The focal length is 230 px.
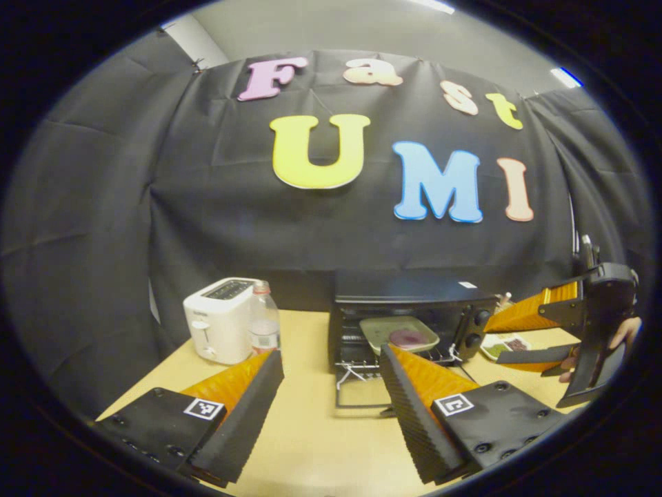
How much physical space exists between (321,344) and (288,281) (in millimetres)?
295

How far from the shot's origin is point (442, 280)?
0.491 m

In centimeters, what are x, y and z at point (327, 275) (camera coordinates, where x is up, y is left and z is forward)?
(-10.5, 1.3, 74.2)

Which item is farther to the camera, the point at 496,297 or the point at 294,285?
the point at 294,285

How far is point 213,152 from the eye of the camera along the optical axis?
0.682 m

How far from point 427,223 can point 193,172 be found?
0.888 metres

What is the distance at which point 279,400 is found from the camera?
31.3 centimetres

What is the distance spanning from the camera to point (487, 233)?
26.74 inches

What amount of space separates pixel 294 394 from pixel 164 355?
0.773 m

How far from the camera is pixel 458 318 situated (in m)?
0.390

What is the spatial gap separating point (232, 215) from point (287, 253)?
0.819 ft

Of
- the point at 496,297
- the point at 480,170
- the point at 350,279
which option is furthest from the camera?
the point at 480,170

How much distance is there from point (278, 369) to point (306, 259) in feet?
2.020

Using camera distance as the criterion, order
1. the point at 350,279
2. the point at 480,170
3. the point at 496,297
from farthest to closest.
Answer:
the point at 480,170 → the point at 350,279 → the point at 496,297

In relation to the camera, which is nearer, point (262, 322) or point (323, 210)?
point (262, 322)

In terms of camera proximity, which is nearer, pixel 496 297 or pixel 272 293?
pixel 496 297

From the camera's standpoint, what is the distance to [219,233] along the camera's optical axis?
72.2 cm

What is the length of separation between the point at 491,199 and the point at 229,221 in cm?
98.1

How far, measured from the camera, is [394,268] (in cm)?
72.6

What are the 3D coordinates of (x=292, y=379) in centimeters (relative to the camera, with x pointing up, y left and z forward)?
(-31.0, 7.8, 38.2)

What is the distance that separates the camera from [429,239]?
704 millimetres

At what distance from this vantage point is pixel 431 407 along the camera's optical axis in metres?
0.061

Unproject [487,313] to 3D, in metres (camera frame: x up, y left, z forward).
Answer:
(-0.145, -0.315, 0.345)
